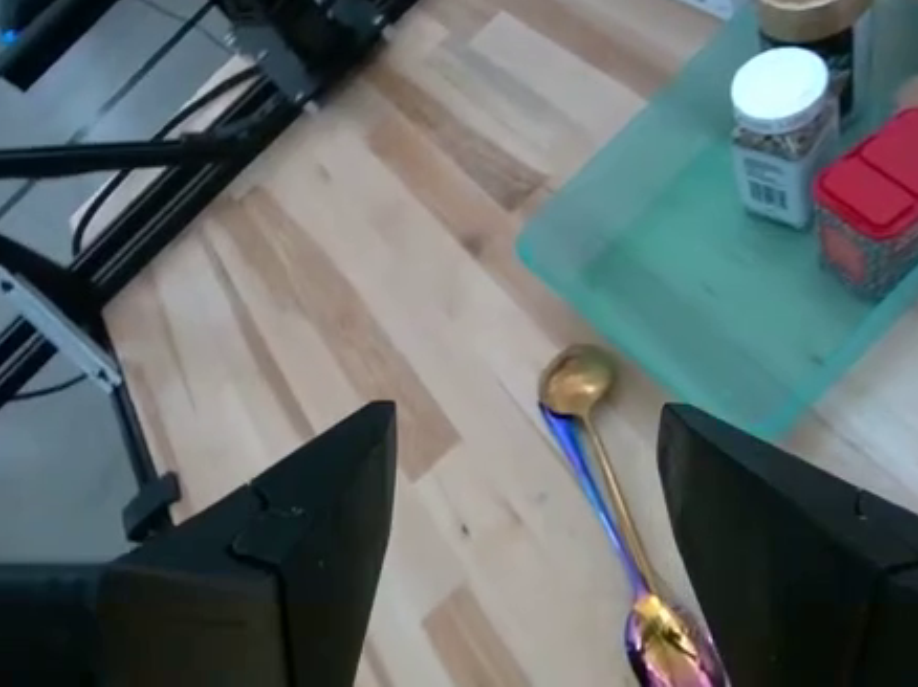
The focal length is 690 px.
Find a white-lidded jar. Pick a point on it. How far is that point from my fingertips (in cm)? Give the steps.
Where the fingertips would meet: pixel (534, 431), depth ≈ 10.9 cm
White-lidded jar: pixel (784, 139), depth ≈ 34.3 cm
Ahead = object depth - fingertip depth = 34.3 - 10.9 = 23.4 cm
Right of the fingertips ≈ 14.9 cm
Down from the fingertips ≈ -10.7 cm
Total distance = sqrt(ahead^2 + right^2 + down^2) = sqrt(23.4^2 + 14.9^2 + (-10.7)^2) = 29.7 cm
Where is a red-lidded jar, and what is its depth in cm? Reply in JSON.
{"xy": [895, 187], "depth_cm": 31.8}
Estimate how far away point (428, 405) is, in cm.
48.6
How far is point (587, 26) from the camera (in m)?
0.57
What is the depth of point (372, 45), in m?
0.68
